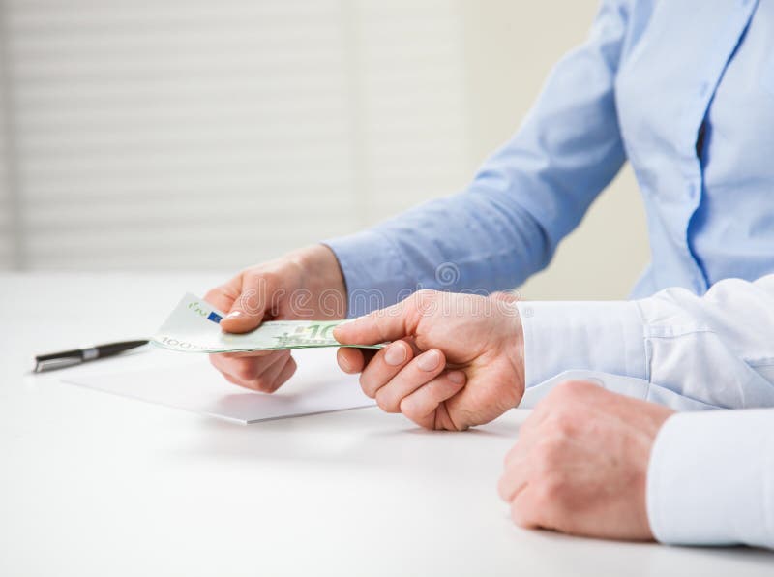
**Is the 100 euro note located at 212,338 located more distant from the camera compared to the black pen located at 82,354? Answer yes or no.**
no

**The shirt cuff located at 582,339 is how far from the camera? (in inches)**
Looks like 28.0 inches.

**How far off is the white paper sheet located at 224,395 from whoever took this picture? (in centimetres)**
That's 77.7 centimetres.

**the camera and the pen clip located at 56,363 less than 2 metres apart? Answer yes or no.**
yes

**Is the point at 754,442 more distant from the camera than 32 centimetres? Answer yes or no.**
yes

